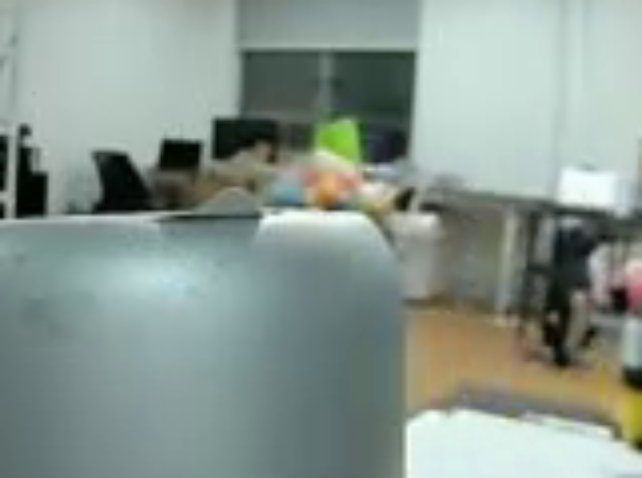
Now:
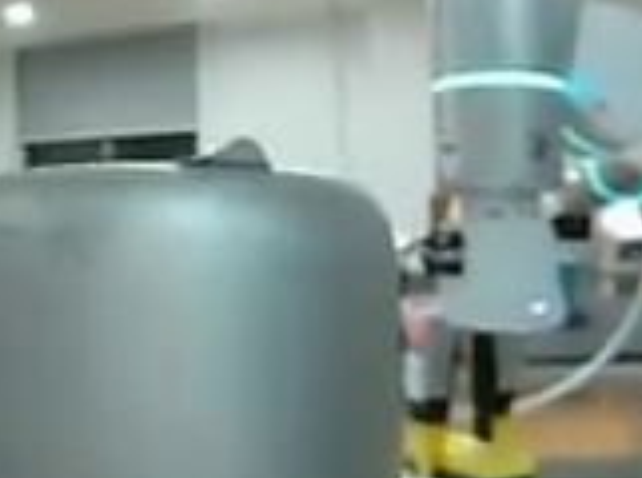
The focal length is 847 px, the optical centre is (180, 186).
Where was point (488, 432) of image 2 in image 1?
out of view
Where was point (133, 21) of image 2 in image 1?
out of view
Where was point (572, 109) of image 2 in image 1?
out of view
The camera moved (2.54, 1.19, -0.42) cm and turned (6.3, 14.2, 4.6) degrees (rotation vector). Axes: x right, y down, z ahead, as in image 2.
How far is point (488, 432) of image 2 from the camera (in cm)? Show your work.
Same point in image 1: out of view, so can't triangulate
Estimated depth: about 60.7 cm
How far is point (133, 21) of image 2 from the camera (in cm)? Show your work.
Same point in image 1: out of view, so can't triangulate
Estimated depth: about 579.5 cm
